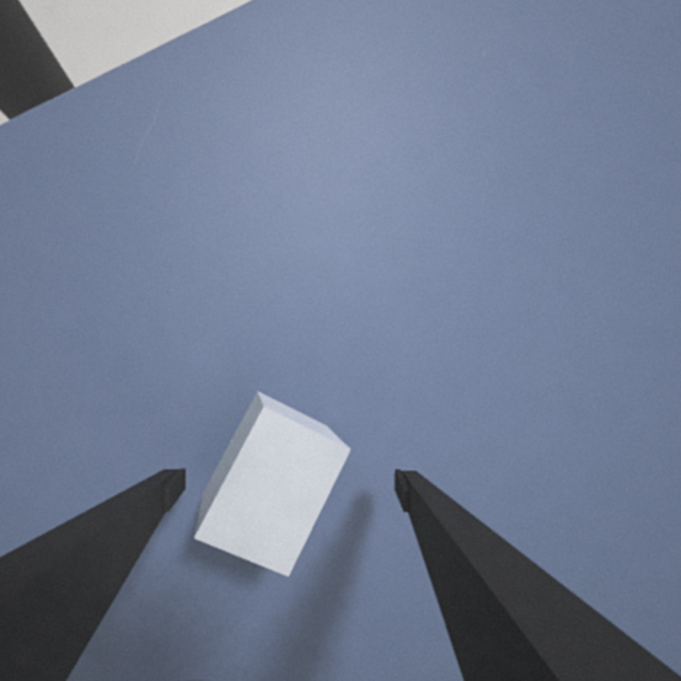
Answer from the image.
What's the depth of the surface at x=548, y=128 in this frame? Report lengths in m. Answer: ~0.191 meters.
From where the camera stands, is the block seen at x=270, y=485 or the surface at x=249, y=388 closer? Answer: The block seen at x=270, y=485.
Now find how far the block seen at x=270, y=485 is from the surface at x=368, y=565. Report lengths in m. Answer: ~0.075 meters.
